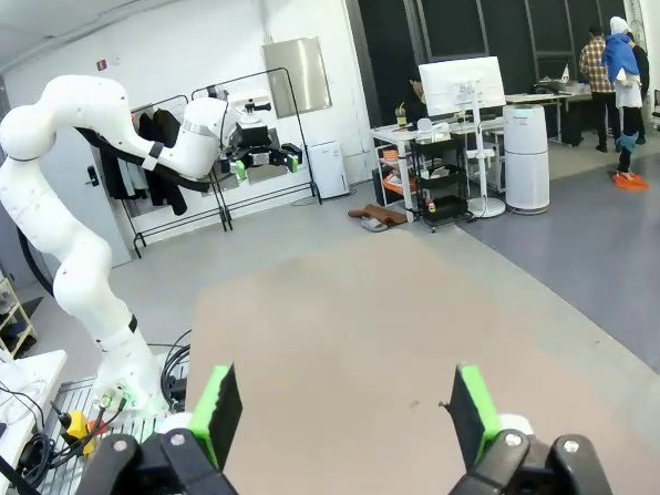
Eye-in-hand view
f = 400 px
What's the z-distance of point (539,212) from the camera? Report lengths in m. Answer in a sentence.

The camera is 3.00 m from point (539,212).

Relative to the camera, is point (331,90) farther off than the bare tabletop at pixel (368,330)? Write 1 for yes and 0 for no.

1

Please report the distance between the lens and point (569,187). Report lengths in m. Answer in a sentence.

That's 3.33 m.

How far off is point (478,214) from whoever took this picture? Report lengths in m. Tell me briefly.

About 3.10 m.

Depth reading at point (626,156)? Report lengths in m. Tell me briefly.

3.07 m or so.

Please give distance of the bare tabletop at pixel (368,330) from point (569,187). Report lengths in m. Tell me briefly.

~3.53 m

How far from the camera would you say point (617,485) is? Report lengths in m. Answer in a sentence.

The depth is 0.32 m.

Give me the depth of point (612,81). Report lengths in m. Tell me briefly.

2.66 m, roughly.

